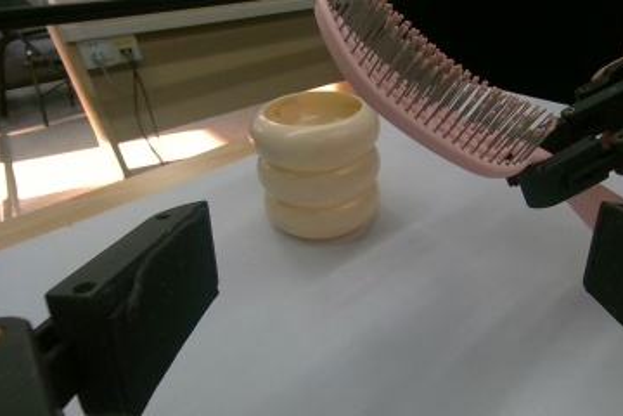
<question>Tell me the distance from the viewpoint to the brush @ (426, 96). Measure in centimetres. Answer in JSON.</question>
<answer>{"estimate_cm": 15.7}</answer>
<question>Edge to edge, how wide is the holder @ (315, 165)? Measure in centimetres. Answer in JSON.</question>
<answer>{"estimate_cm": 9.9}</answer>
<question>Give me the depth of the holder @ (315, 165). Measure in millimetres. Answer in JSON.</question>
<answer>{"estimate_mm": 272}</answer>
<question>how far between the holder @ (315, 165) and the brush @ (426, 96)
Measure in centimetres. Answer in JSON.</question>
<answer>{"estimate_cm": 13.1}</answer>
